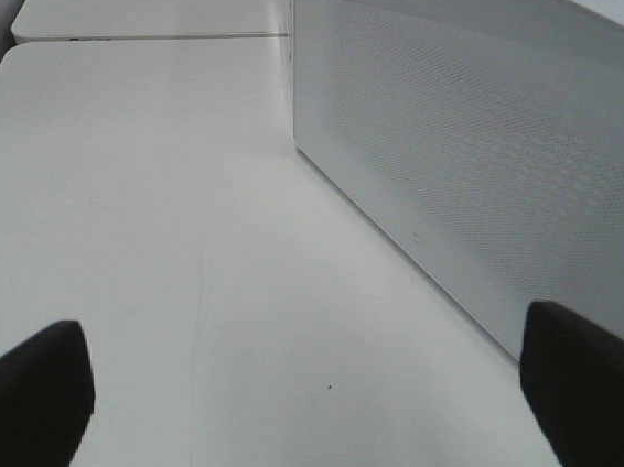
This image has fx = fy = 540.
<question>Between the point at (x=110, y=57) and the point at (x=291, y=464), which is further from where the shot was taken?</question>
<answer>The point at (x=110, y=57).</answer>
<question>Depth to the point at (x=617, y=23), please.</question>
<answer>Approximately 22.4cm.</answer>
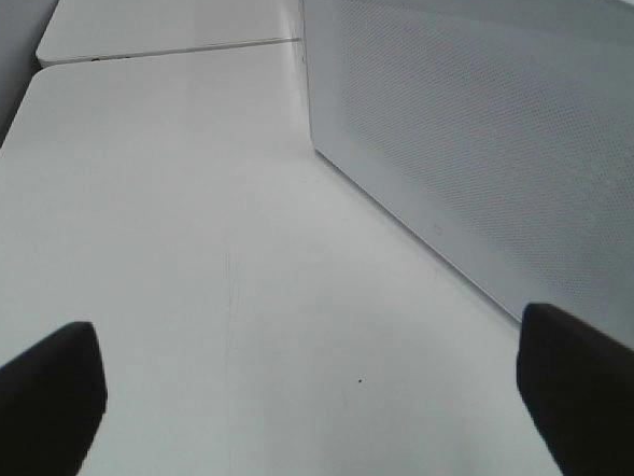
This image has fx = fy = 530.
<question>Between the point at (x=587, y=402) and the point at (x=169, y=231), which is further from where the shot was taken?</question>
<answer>The point at (x=169, y=231).</answer>
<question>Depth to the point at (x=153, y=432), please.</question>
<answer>Approximately 37.1cm.</answer>
